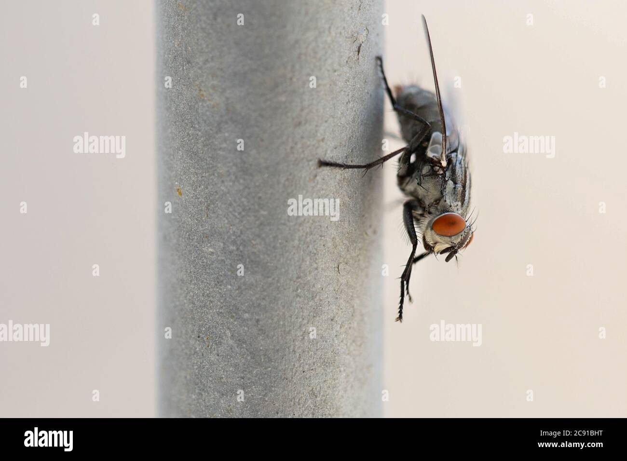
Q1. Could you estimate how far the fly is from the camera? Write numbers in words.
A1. four centimetres

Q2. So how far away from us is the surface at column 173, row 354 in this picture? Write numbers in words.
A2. four centimetres

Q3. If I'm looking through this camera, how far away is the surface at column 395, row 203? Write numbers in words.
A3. four centimetres

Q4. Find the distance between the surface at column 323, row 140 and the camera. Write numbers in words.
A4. three centimetres

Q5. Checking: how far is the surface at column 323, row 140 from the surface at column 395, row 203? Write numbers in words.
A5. one centimetre

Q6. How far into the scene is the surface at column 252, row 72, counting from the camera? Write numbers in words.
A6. three centimetres

